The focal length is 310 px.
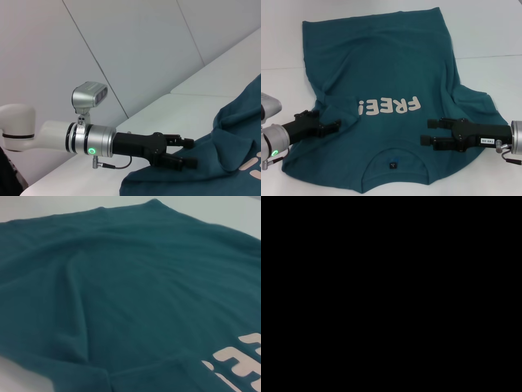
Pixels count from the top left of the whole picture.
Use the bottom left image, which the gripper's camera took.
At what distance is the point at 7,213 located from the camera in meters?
0.593

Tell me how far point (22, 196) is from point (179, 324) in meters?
0.545

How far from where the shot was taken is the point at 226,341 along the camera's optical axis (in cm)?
30.3

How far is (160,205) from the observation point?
0.693m

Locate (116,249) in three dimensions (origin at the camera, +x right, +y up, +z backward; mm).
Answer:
(-22, 68, -478)

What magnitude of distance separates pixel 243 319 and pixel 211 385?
119mm

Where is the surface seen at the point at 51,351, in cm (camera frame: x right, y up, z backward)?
(-6.6, -4.7, -25.9)

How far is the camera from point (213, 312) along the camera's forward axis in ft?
1.138

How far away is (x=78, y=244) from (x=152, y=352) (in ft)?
0.855

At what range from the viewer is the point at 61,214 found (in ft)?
1.964

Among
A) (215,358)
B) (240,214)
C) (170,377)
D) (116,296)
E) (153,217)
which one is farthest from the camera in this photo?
(240,214)

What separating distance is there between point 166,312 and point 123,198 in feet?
1.634

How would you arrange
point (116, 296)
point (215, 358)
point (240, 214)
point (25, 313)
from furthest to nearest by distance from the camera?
point (240, 214) → point (116, 296) → point (25, 313) → point (215, 358)

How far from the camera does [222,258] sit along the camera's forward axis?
1.572 feet

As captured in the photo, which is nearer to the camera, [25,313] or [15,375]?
[15,375]

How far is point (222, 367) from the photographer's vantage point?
27.1cm

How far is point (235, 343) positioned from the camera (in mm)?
302

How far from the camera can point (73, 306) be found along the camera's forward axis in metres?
0.329

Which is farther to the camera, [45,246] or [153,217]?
[153,217]

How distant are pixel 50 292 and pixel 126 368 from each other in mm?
146

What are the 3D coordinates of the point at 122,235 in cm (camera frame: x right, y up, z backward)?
(-1.3, 9.7, -51.9)

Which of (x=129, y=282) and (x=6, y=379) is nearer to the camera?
(x=6, y=379)

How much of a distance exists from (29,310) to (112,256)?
0.560ft
